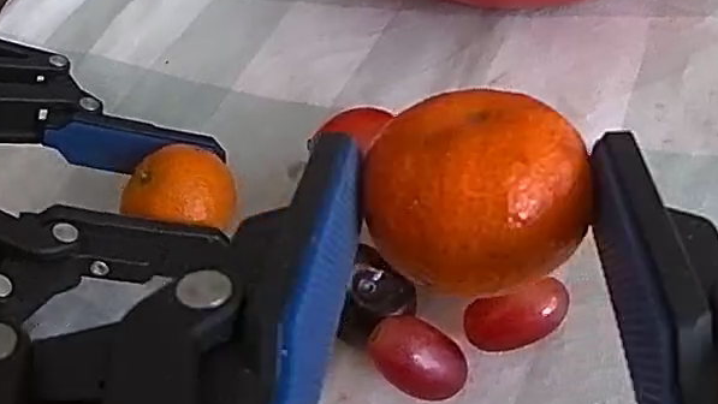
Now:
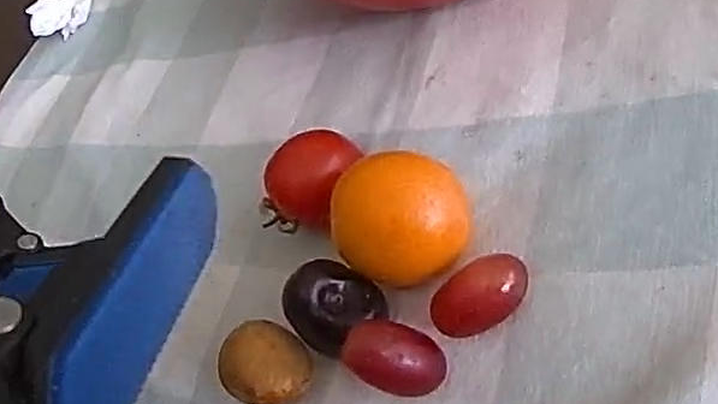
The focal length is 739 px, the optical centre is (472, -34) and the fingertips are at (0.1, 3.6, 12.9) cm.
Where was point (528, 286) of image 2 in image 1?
[566, 314]
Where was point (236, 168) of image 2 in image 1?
[270, 124]
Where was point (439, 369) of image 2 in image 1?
[459, 378]
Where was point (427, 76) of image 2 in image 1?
[489, 79]
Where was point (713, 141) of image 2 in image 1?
out of view
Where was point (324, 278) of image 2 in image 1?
[361, 263]
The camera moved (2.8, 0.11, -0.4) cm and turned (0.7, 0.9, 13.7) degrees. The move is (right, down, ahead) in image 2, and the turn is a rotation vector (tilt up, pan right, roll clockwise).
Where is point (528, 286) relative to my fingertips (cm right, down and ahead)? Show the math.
Same point in image 1: (566, 314)
Lens distortion: too large to triangulate
Depth: about 18.3 cm
Right of the camera: about 1.5 cm
Down from the camera: about 8.5 cm
From the fingertips = (right, down, depth) - fingertips = (1.5, 8.5, 18.3) - (0.1, 3.6, 12.9) = (1.4, 4.9, 5.4) cm
Between the fingers? no
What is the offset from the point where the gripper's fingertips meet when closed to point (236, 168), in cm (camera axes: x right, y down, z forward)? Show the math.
Same point in image 1: (270, 124)
Lens distortion: too large to triangulate
Depth: about 27.4 cm
Right of the camera: about -9.4 cm
Down from the camera: about 8.0 cm
From the fingertips = (right, down, depth) - fingertips = (-9.4, 8.0, 27.4) - (0.1, 3.6, 12.9) = (-9.5, 4.4, 14.5) cm
Between the fingers? no
